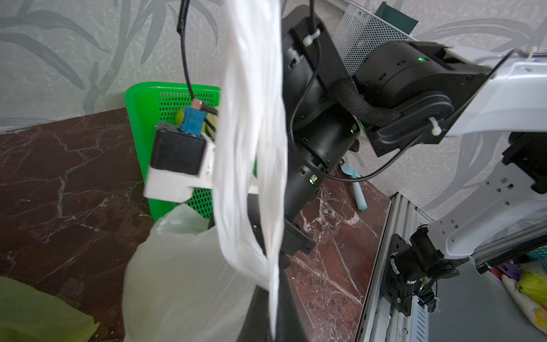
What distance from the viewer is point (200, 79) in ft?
2.19

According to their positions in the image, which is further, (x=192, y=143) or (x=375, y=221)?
(x=375, y=221)

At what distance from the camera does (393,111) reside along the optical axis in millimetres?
144

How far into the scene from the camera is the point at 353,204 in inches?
23.68

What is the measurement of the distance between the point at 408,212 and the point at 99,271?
826 millimetres

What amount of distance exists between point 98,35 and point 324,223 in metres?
0.64

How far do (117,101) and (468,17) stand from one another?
2.988ft

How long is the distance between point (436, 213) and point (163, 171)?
877 millimetres

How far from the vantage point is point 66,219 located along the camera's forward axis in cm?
31.1

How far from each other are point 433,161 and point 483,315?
1.340 feet

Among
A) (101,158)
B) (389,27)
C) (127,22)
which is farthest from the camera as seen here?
(389,27)

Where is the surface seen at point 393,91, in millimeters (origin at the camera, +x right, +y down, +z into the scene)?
(91, -56, 147)

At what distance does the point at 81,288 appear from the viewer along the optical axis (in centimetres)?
27.0

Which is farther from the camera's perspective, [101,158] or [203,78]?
[203,78]

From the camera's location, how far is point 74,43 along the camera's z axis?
1.254 feet

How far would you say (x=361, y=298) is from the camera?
416 millimetres

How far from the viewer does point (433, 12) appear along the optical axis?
20.08 inches

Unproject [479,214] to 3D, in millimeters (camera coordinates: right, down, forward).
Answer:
(338, 66, 317)

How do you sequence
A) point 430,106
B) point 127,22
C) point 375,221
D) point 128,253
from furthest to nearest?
point 375,221 → point 127,22 → point 128,253 → point 430,106

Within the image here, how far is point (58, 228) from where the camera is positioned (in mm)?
300

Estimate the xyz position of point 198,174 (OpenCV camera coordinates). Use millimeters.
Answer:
(-56, 2, 146)

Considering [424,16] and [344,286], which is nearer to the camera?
[344,286]

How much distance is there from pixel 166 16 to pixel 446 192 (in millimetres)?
964
